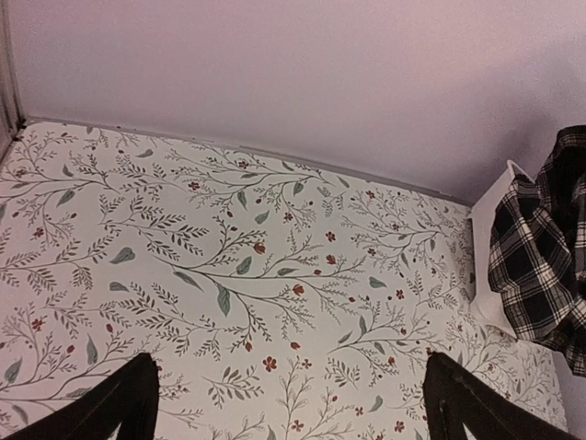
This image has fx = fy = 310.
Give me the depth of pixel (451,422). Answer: 7.7 cm
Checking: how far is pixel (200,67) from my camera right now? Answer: 38.7 cm
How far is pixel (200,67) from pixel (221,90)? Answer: 5.0 cm
